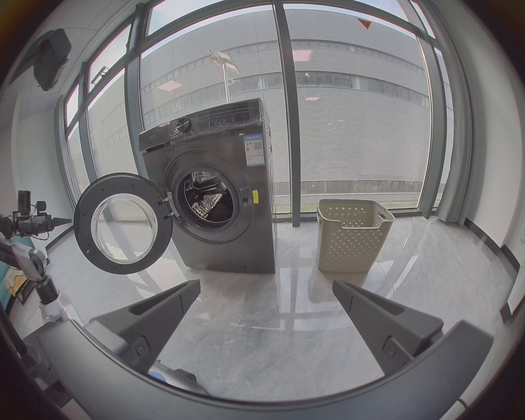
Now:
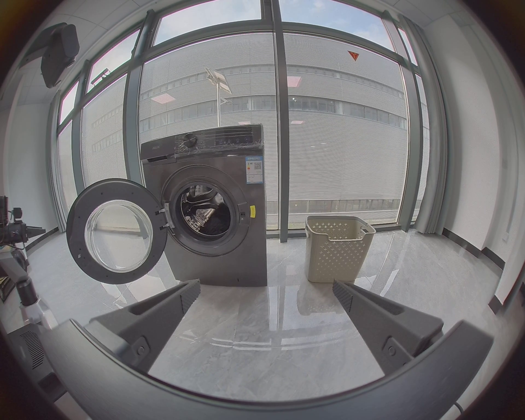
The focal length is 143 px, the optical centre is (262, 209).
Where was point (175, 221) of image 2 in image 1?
[179, 210]
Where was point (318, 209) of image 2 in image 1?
[336, 189]
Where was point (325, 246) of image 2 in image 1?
[338, 234]
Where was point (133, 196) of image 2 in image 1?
[134, 188]
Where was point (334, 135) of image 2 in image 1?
[350, 110]
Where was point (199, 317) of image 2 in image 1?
[206, 303]
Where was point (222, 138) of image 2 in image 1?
[216, 118]
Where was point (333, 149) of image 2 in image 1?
[349, 126]
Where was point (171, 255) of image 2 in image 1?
[179, 242]
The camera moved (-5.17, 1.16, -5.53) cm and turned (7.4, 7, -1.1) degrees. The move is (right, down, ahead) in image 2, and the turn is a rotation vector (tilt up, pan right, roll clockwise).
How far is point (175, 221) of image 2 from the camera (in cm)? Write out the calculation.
Match in image 1: (179, 210)
Lens distortion: too large to triangulate
Estimated depth ≈ 63.2 cm
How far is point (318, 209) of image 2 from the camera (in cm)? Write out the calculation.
Match in image 1: (336, 189)
Lens distortion: small
Without the rotation = (336, 189) rotated by (-7.4, -7, 1.1) degrees = (315, 209)
Shift in x = 315 - 318 = -3 px, too small to triangulate
Estimated depth ≈ 124.9 cm
